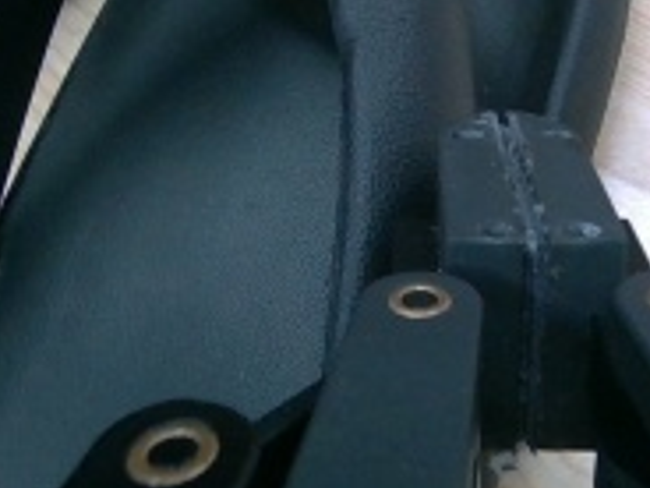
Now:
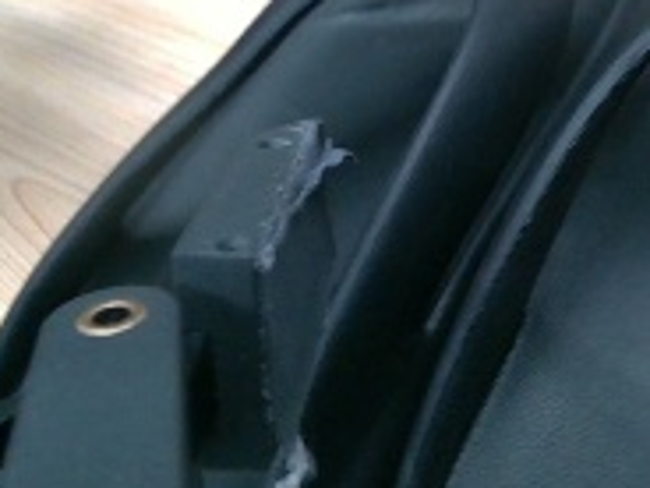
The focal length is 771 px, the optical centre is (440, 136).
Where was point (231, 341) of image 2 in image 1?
on the gripper
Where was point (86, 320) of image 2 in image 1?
on the gripper
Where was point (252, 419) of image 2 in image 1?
on the gripper
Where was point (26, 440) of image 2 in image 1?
on the gripper
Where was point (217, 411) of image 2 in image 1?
on the gripper
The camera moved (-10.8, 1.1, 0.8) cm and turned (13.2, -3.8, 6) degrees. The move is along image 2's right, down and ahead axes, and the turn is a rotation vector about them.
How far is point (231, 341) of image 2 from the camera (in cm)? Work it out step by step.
Match in image 1: it moves with the camera, so can't triangulate
Depth by eye ~ 6.9 cm
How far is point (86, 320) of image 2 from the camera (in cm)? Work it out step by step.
Match in image 1: it moves with the camera, so can't triangulate
Depth by eye ~ 6.6 cm
